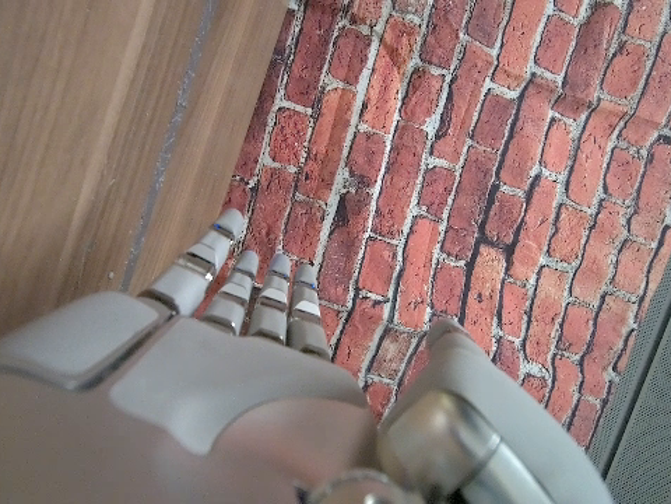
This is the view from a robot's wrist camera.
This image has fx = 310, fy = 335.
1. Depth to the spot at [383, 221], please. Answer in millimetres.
558mm.
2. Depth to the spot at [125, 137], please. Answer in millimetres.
202mm.
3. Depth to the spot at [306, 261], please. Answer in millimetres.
530mm.
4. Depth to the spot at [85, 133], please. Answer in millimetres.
165mm.
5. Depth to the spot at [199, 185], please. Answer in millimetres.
367mm.
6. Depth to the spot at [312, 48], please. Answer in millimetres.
535mm.
